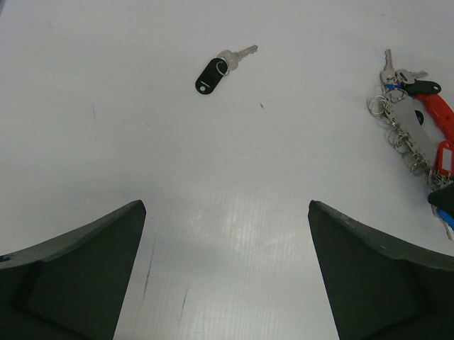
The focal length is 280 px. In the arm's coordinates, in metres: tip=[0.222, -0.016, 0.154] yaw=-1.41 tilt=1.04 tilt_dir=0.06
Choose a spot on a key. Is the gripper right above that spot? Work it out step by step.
Key: at (388, 74)
Spot straight below the gripper: (204, 210)
Gap right in the picture ≈ 0.232 m
Gap up in the picture ≈ 0.173 m
Picture right, in the arm's axes = (cos(yaw), sin(yaw)) = (cos(-1.41), sin(-1.41)) = (0.160, -0.987)
Picture up, in the arm's axes = (-sin(yaw), cos(yaw)) = (0.987, 0.160)
Move = gap right × picture right + gap up × picture up = 0.232 × (0.160, -0.987) + 0.173 × (0.987, 0.160) = (0.208, -0.201) m
Target = tip + move = (0.222, -0.016) + (0.208, -0.201) = (0.430, -0.217) m
Distance to move = √(0.208² + (-0.201)²) = 0.289 m
Lined up (within 0.02 m)? 0.289 ≥ 0.02, so no
